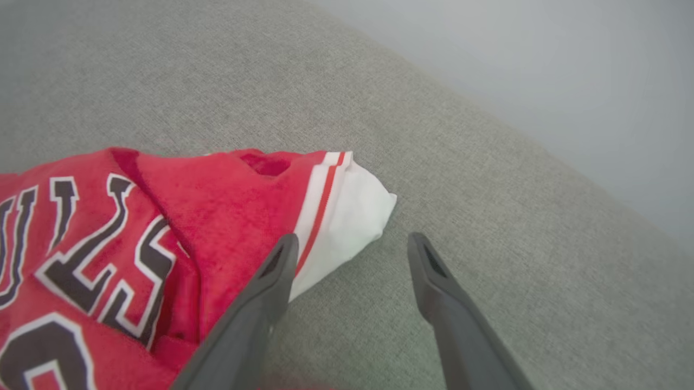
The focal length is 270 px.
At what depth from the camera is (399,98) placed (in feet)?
0.836

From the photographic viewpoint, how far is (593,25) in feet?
0.717

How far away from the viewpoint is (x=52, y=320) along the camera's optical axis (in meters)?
0.101

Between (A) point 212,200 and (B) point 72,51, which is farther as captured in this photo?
(B) point 72,51

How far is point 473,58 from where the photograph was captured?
0.303 metres

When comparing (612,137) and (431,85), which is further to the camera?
(612,137)

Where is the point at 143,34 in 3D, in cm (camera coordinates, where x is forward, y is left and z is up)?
(26.7, 20.9, 16.4)

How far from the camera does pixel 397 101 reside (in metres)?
0.253

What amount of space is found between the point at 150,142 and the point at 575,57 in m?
0.380

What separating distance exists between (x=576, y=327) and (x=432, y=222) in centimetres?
11.6

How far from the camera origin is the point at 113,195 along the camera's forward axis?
0.449ft

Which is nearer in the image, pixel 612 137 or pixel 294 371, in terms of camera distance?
pixel 294 371

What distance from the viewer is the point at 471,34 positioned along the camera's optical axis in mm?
286

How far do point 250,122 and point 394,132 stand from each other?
124 millimetres

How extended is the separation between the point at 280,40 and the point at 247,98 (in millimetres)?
88

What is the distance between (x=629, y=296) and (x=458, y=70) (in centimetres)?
27.4

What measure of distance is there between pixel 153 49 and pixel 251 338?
0.311 metres

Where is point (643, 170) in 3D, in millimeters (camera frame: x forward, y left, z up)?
(275, -316, 25)

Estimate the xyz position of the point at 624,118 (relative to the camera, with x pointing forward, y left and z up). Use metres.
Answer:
(0.254, -0.272, 0.074)

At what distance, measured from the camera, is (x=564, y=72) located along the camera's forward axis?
0.257m

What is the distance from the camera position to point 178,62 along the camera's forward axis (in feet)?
0.826

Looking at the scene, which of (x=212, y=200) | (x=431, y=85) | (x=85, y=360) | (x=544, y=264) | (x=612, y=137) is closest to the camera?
(x=85, y=360)

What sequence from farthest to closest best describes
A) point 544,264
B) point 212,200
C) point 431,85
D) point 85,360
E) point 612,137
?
point 612,137, point 431,85, point 544,264, point 212,200, point 85,360
